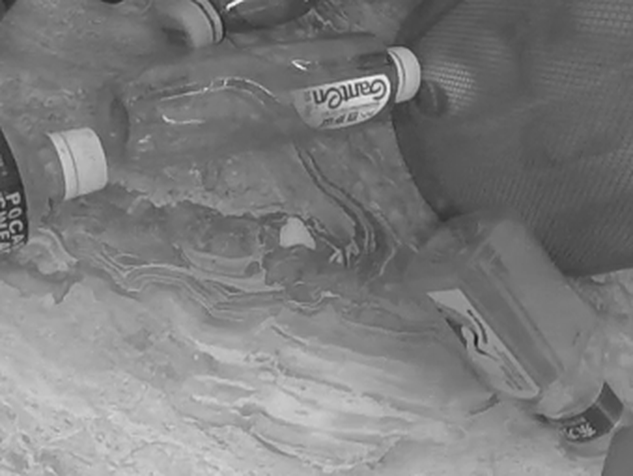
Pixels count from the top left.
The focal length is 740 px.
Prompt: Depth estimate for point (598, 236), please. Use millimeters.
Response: approx. 408 millimeters

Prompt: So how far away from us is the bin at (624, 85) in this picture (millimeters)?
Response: approx. 354 millimeters

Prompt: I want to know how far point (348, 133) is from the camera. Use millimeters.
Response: approx. 441 millimeters

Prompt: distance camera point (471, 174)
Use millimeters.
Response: approx. 423 millimeters

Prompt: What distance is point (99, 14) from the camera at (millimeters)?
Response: approx. 383 millimeters

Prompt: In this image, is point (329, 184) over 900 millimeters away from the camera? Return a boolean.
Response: false

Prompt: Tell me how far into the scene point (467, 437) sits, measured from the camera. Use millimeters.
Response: approx. 428 millimeters

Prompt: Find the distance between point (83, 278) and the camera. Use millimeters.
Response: approx. 345 millimeters

